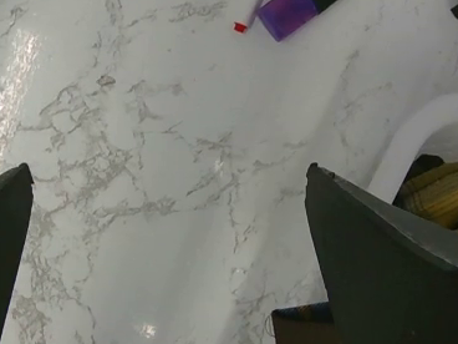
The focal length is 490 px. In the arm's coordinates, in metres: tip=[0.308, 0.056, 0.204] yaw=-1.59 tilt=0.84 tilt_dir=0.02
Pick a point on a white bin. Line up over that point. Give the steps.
White bin: pixel (456, 117)
Going straight down, the gripper lands at: (182, 135)
Error right in the image ~ 0.134 m
Error up in the image ~ 0.015 m
Image right, in the arm's axes = (cos(yaw), sin(yaw)) = (cos(-1.59), sin(-1.59)) = (-0.019, -1.000)
Image up, in the arm's axes = (-sin(yaw), cos(yaw)) = (1.000, -0.019)
Move = error right * image right + error up * image up = 0.134 * (-0.019, -1.000) + 0.015 * (1.000, -0.019) = (0.012, -0.134) m
Target = tip + move = (0.308, 0.056) + (0.012, -0.134) = (0.320, -0.078) m
Distance to move = sqrt(0.012**2 + (-0.134)**2) = 0.135 m
Already lined up (within 0.02 m)? 0.135 >= 0.02, so no
